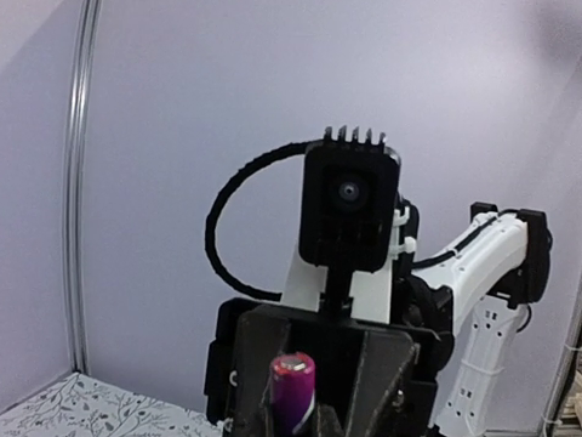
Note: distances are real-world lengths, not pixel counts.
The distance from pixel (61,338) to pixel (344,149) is 0.890 meters.
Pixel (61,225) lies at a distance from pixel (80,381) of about 0.341 meters.
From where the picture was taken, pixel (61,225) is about 0.799 meters away.
